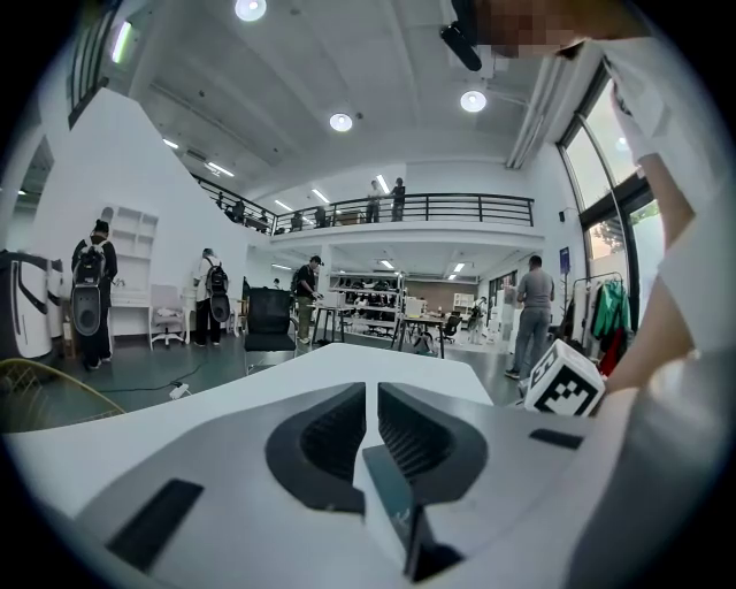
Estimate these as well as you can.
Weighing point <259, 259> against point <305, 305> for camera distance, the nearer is point <305, 305>.
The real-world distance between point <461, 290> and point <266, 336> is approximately 687 centimetres.
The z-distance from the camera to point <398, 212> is 416 centimetres.
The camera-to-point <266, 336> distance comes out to 172 centimetres.
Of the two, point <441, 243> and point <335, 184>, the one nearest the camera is point <441, 243>.
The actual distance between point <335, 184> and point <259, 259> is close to 420 centimetres.
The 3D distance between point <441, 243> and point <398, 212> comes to 140 centimetres.
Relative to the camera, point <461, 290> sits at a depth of 654 centimetres.
